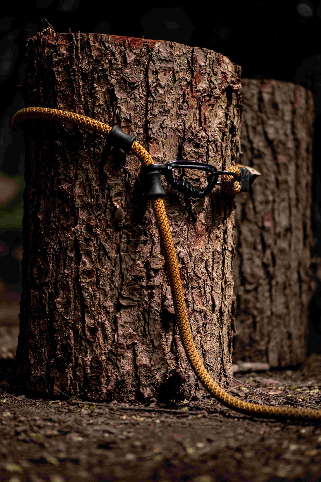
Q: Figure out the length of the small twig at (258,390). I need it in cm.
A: 11.0 cm
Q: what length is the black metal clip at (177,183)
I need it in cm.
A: 8.3 cm
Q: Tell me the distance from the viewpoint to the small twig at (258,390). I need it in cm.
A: 57.6 cm
